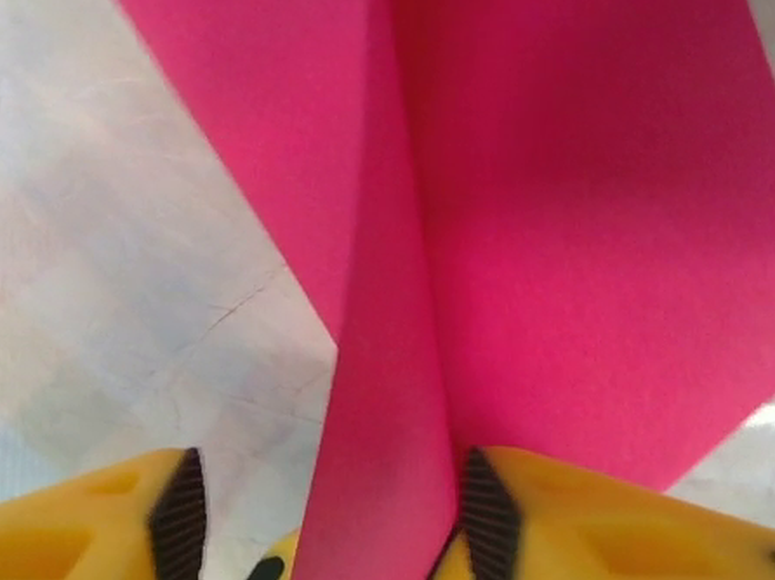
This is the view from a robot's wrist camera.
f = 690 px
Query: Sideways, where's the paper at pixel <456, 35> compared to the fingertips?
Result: Something like 2 centimetres to the right.
